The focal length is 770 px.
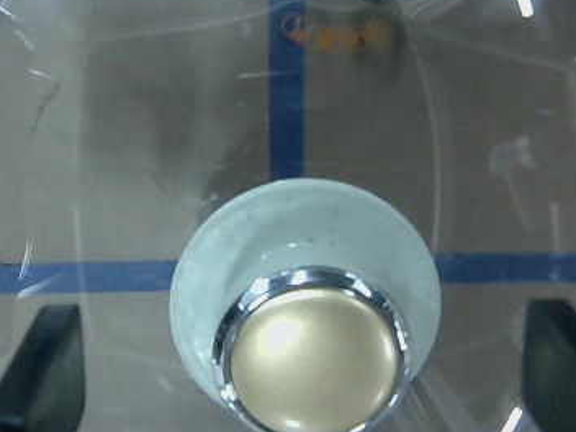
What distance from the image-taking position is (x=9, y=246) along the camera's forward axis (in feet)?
0.711

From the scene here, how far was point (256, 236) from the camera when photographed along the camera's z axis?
169mm

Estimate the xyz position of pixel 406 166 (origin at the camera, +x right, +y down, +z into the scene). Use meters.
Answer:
(0.033, -0.014, 0.217)

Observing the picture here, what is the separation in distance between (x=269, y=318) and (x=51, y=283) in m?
0.093

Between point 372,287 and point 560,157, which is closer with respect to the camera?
point 372,287

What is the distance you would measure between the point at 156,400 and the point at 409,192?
3.92 inches

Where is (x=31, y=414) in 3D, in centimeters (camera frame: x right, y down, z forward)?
(-3.7, 2.9, 11.3)

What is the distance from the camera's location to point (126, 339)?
23.0 centimetres

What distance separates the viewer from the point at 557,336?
13.5 cm

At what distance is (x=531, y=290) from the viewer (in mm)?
234

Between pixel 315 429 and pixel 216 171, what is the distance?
0.080 metres

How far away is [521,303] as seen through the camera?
0.773 feet

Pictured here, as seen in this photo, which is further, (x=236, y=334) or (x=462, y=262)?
(x=462, y=262)

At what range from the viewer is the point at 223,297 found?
0.164m

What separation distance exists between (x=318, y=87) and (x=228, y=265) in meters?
0.064

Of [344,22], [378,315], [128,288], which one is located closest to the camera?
[378,315]

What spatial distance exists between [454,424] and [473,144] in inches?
3.58

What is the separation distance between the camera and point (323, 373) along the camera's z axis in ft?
0.522

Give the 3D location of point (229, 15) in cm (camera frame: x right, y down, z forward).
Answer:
(-1.5, -5.3, 19.8)

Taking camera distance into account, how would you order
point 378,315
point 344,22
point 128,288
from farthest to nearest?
point 128,288 → point 344,22 → point 378,315

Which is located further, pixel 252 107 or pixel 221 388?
pixel 252 107

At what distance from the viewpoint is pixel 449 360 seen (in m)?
0.241
